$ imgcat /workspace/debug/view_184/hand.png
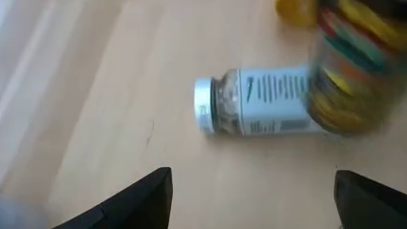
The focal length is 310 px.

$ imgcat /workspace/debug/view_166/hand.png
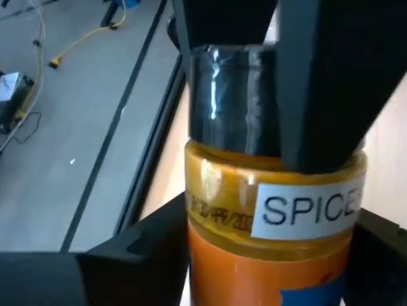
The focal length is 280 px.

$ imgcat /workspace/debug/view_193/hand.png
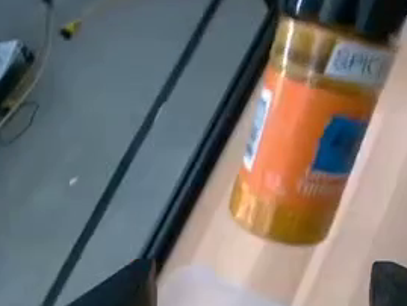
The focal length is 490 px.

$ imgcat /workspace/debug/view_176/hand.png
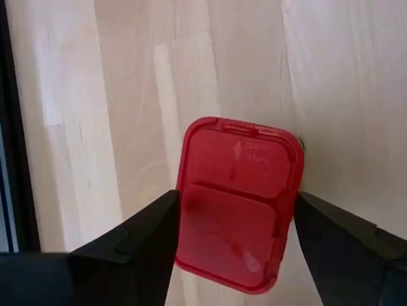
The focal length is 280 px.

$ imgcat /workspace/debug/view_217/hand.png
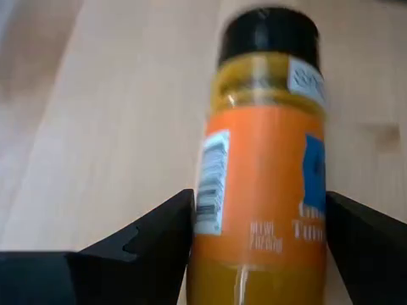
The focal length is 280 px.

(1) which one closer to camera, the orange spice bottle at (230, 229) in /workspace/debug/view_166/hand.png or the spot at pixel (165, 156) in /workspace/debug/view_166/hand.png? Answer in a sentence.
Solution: The closer one is the orange spice bottle at (230, 229) in /workspace/debug/view_166/hand.png.
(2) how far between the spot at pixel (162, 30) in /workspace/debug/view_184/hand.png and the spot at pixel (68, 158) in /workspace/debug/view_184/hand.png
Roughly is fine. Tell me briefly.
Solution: approx 0.16 meters
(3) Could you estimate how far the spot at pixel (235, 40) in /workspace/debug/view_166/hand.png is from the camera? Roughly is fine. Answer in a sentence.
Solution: It's about 0.09 meters away.
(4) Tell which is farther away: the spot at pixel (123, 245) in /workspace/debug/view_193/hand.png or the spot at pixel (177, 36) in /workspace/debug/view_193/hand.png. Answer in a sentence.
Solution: That's the spot at pixel (177, 36) in /workspace/debug/view_193/hand.png.
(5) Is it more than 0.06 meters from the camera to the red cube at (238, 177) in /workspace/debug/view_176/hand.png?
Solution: yep
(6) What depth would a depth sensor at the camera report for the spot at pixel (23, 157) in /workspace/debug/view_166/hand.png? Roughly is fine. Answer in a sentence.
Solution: The camera is 2.61 meters from the spot at pixel (23, 157) in /workspace/debug/view_166/hand.png.
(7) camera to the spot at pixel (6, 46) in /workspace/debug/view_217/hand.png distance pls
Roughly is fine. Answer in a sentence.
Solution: The camera is 0.19 meters from the spot at pixel (6, 46) in /workspace/debug/view_217/hand.png.
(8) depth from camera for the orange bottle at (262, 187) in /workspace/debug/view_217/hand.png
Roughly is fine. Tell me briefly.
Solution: Roughly 0.08 meters.
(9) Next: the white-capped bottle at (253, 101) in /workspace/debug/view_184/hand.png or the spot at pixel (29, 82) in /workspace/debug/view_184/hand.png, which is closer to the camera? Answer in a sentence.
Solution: The white-capped bottle at (253, 101) in /workspace/debug/view_184/hand.png sits closer.
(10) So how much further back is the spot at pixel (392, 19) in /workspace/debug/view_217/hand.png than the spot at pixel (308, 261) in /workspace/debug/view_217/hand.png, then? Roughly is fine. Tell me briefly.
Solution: About 0.07 meters.
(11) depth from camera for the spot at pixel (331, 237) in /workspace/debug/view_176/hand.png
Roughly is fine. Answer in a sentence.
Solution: That's 0.08 meters.
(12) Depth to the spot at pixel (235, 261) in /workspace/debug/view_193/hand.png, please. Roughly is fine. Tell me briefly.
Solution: Around 0.45 meters.
